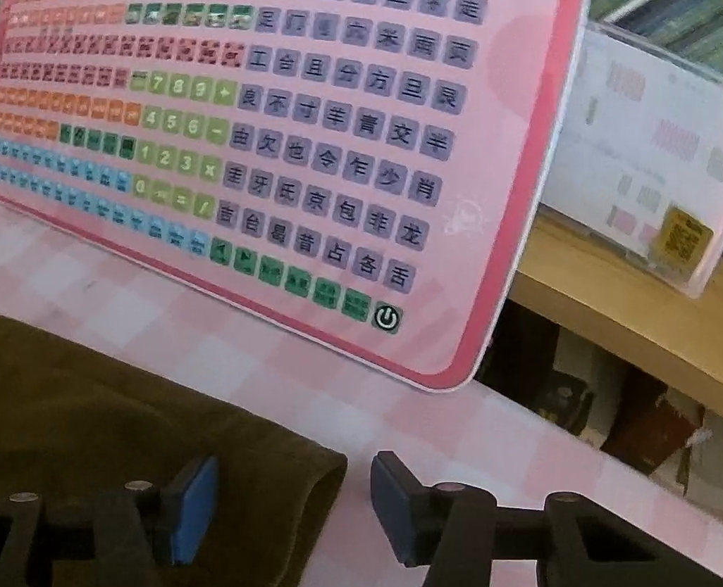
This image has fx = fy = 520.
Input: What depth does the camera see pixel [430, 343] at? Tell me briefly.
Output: Around 181 mm.
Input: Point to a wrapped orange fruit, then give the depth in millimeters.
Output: The camera can't see the wrapped orange fruit from here.
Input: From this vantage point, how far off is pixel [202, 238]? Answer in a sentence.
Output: I'd estimate 208 mm.
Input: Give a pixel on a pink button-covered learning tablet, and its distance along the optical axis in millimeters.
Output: [280, 103], 182 mm
